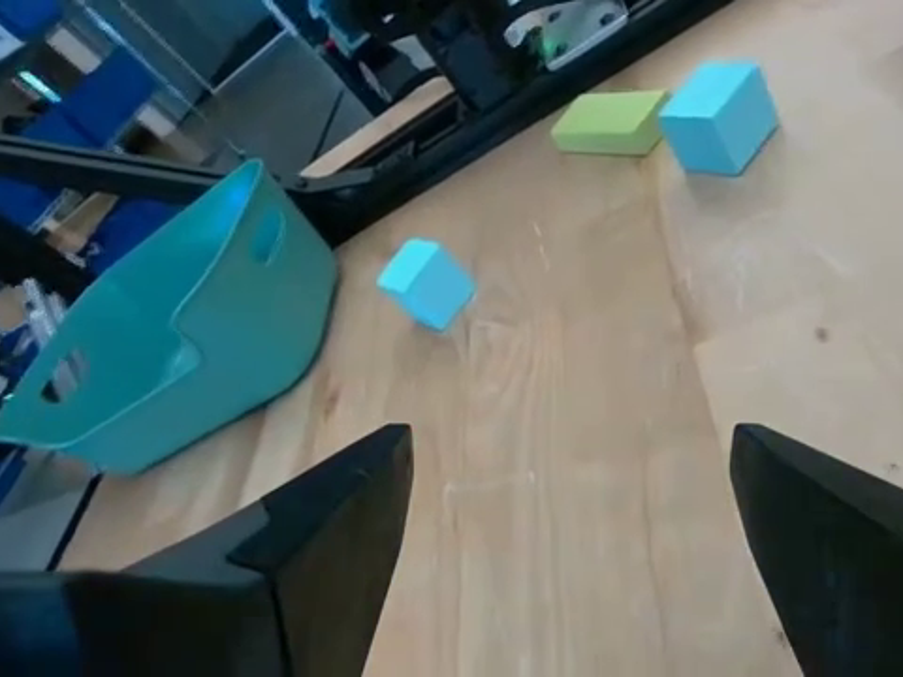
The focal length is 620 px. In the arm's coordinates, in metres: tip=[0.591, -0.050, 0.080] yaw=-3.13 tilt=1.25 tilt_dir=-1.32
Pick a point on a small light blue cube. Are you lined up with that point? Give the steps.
Small light blue cube: at (426, 281)
Going straight down, the gripper lands at: (727, 596)
Error right in the picture ≈ -0.090 m
Error up in the picture ≈ 0.155 m
Picture right, in the arm's axes = (cos(yaw), sin(yaw)) = (cos(-3.13), sin(-3.13)) = (-1.000, -0.012)
Picture up, in the arm's axes = (-sin(yaw), cos(yaw)) = (0.012, -1.000)
Move = error right × picture right + error up × picture up = -0.090 × (-1.000, -0.012) + 0.155 × (0.012, -1.000) = (0.092, -0.154) m
New position = tip + move = (0.591, -0.050) + (0.092, -0.154) = (0.683, -0.204) m
Distance to move = √(0.092² + (-0.154)²) = 0.179 m
Lined up (within 0.02 m)? 0.179 ≥ 0.02, so no
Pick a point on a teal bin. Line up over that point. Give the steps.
Teal bin: at (192, 373)
Going straight down, the gripper lands at: (727, 596)
Error right in the picture ≈ -0.223 m
Error up in the picture ≈ 0.149 m
Picture right, in the arm's axes = (cos(yaw), sin(yaw)) = (cos(-3.13), sin(-3.13)) = (-1.000, -0.012)
Picture up, in the arm's axes = (-sin(yaw), cos(yaw)) = (0.012, -1.000)
Move = error right × picture right + error up × picture up = -0.223 × (-1.000, -0.012) + 0.149 × (0.012, -1.000) = (0.225, -0.146) m
New position = tip + move = (0.591, -0.050) + (0.225, -0.146) = (0.816, -0.196) m
Distance to move = √(0.225² + (-0.146)²) = 0.268 m
Lined up to begin with (within 0.02 m)? 0.268 ≥ 0.02, so no
